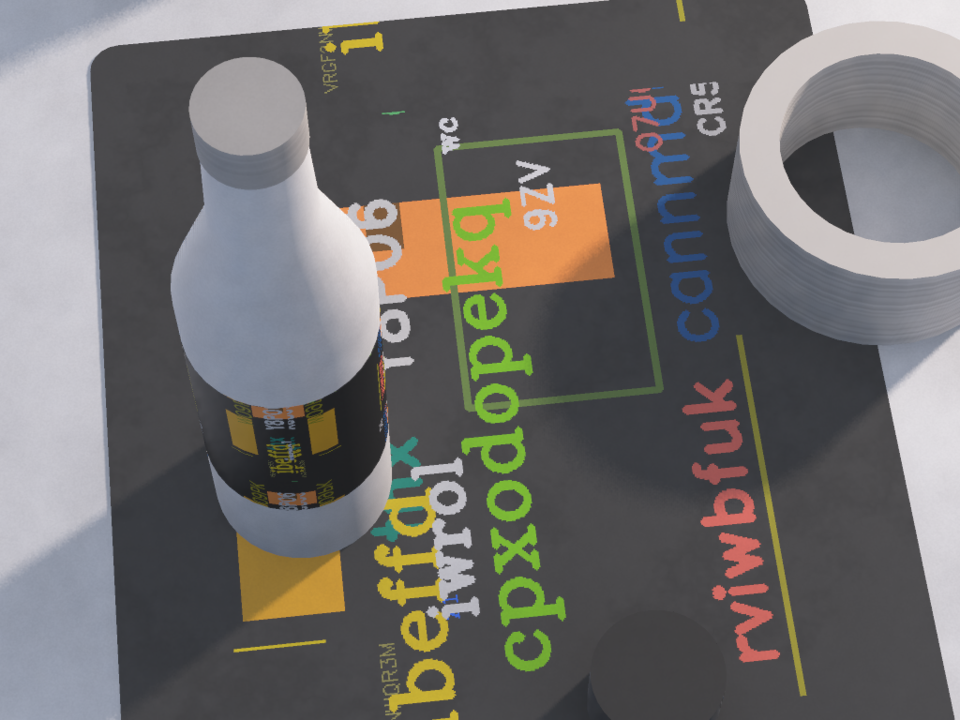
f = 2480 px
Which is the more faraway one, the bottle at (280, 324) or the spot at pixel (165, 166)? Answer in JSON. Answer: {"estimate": "spot at pixel (165, 166)"}
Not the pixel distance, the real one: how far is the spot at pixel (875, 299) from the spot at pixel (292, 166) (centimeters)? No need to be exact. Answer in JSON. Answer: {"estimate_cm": 27}
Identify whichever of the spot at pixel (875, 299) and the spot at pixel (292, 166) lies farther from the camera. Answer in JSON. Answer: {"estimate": "spot at pixel (875, 299)"}
